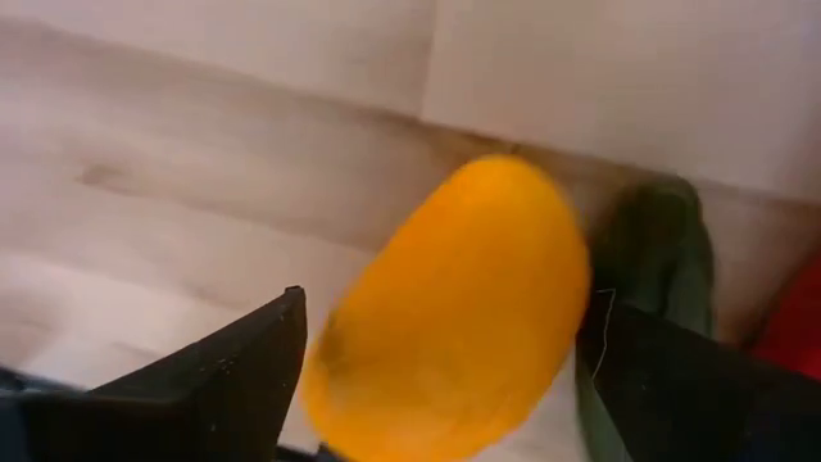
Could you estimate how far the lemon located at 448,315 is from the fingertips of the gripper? 0.9 inches
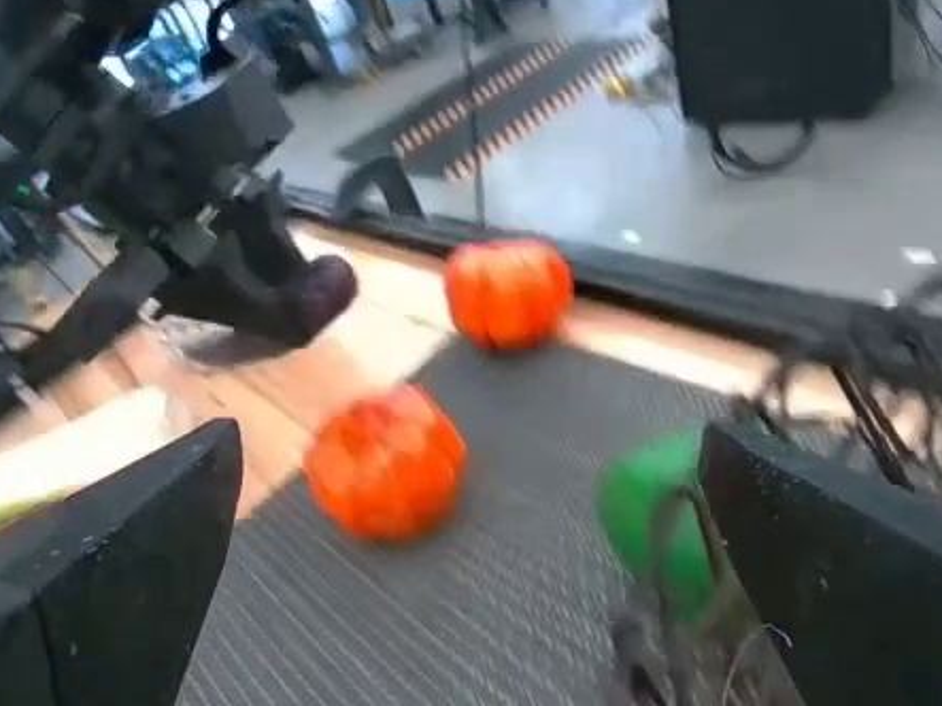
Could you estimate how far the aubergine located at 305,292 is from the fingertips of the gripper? 10.2 inches
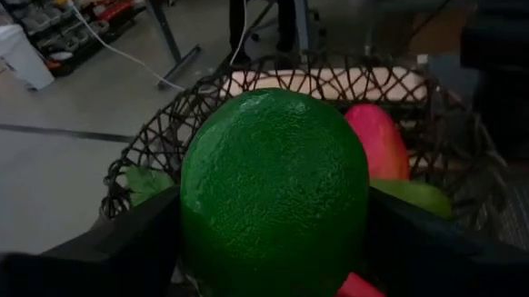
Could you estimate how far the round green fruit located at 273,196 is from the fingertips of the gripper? 1.2 inches
